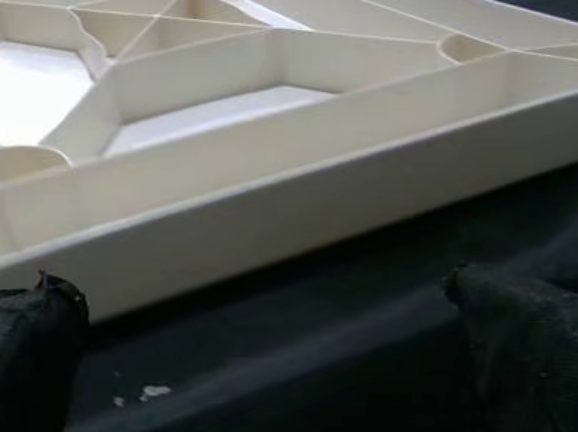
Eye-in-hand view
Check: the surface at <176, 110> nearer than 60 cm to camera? yes
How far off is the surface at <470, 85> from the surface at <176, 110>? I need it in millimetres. approx 153 mm
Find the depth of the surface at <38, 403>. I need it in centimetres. Roughly 7.5 cm from the viewpoint.
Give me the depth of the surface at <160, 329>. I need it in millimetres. Estimated at 190 mm.
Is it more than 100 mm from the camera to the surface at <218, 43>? yes
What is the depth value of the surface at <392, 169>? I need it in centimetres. About 20.2 cm from the camera.
